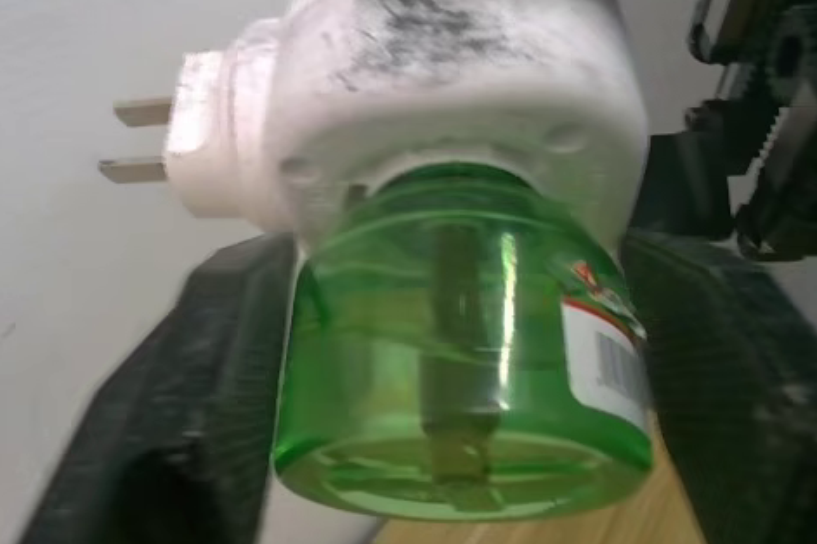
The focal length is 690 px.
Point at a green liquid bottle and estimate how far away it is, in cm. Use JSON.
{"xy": [464, 385], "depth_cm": 6.6}
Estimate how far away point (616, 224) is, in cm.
8.3
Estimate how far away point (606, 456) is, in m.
0.07
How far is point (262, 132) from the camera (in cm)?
9.0
